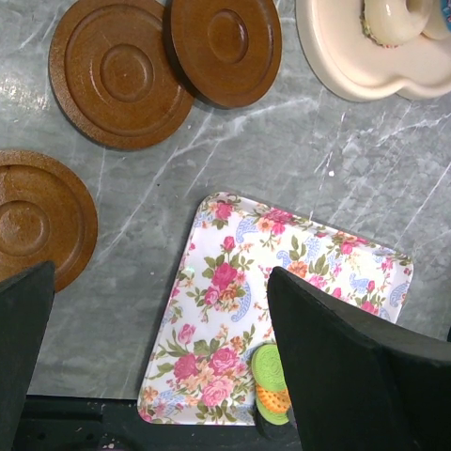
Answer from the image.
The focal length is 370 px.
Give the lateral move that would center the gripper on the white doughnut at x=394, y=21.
My estimate is 20.1 centimeters right.
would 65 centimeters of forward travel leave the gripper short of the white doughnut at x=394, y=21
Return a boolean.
False
